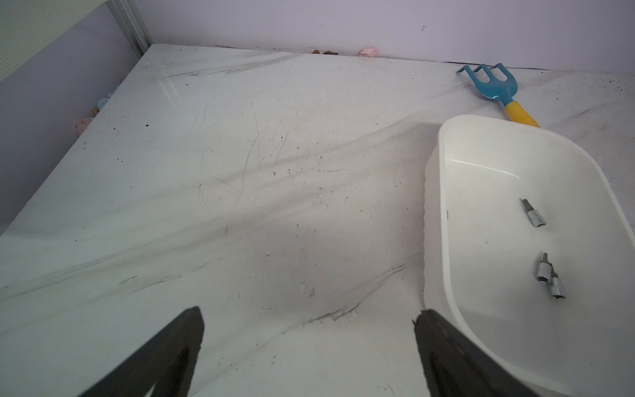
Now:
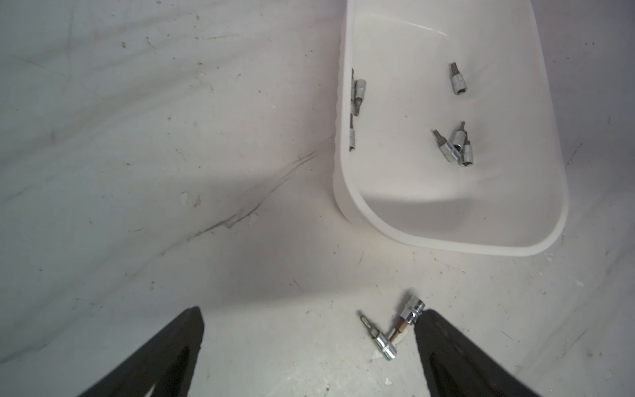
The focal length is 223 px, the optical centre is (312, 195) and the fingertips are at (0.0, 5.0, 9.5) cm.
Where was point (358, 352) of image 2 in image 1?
out of view
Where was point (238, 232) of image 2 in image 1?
[341, 326]
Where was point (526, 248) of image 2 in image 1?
out of view
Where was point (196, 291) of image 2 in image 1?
[307, 373]
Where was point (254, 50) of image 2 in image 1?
[358, 181]
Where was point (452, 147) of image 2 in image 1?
[538, 278]
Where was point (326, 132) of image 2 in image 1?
[414, 248]
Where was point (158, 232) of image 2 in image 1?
[282, 313]
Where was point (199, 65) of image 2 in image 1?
[320, 189]
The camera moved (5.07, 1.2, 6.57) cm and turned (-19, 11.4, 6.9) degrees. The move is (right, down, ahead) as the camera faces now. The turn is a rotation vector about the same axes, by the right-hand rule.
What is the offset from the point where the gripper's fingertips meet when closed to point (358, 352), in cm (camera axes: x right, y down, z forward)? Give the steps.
Match in image 1: out of view, so can't triangulate
Estimated depth ≈ 17.3 cm
Right of the camera ≈ 3.6 cm
Down from the camera ≈ 11.4 cm
Offset = (right, down, depth) − fingertips = (3.6, 11.4, 17.3) − (0.0, 5.0, 9.5) = (3.6, 6.4, 7.8) cm
Would closing now pinch that exact spot? no
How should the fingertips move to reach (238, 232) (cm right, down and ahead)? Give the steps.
Match in image 1: (341, 326)
Lens distortion: small
With the camera's turn undone = (341, 326) rotated by (19, -11.4, -6.9) degrees = (305, 238)
Disparity in x = 305 − 238 = 67 px
Pixels from centre = 305 − 312 = -7 px
Depth = (focal length × move right − pixels from centre × move ahead) / disparity = (223 × 5.07 − (-7) × 6.57) / 67 = (1130.61 − (-45.99)) / 67 = 1176.6 / 67 = 17.6 cm
Right of the camera ≈ -5.8 cm
Down from the camera ≈ 2.7 cm
Offset = (right, down, depth) − fingertips = (-5.8, 2.7, 17.6) − (0.0, 5.0, 9.5) = (-5.8, -2.3, 8.1) cm
Would closing now pinch that exact spot? no
